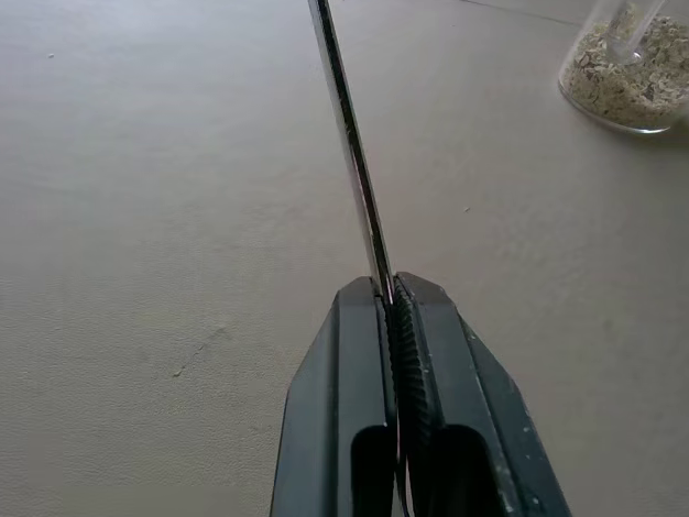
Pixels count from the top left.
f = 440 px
sensor-to-spot at pixel 567,307 distance ... 0.166 meters.
the spot at pixel 203,24/the spot at pixel 205,392 closer to camera ... The spot at pixel 205,392.
lens-to-spot at pixel 620,318 distance ... 0.165 meters.
